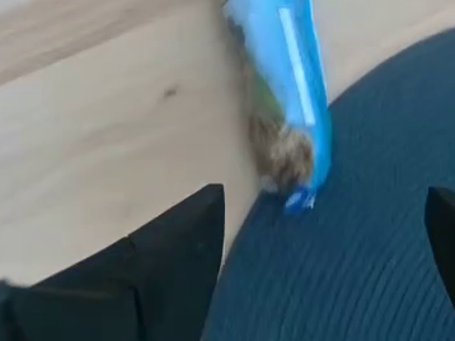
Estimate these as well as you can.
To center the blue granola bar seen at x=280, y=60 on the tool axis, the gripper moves 0.01 m to the left and 0.03 m up.
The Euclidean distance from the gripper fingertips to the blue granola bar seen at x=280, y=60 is 0.07 m.
